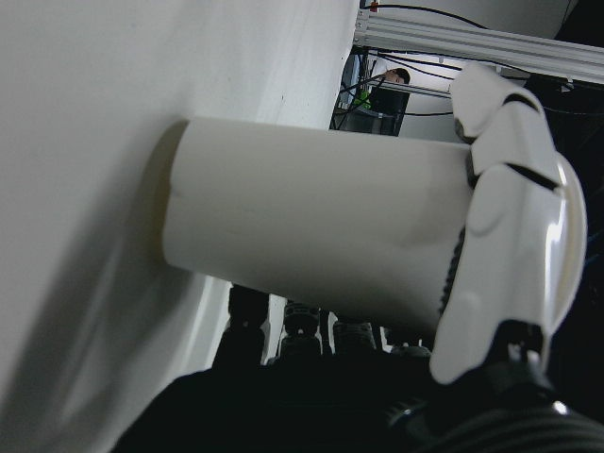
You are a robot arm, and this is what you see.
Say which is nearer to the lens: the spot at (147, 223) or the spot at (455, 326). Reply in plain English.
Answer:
That would be the spot at (455, 326).
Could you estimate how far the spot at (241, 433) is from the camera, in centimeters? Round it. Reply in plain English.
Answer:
That's 8 centimeters.
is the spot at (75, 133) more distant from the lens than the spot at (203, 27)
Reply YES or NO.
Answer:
NO
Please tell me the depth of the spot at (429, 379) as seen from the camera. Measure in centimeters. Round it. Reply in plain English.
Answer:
Roughly 10 centimeters from the viewpoint.
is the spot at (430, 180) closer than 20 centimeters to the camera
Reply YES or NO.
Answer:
YES
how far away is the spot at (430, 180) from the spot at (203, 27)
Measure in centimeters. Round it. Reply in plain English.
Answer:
Approximately 10 centimeters.
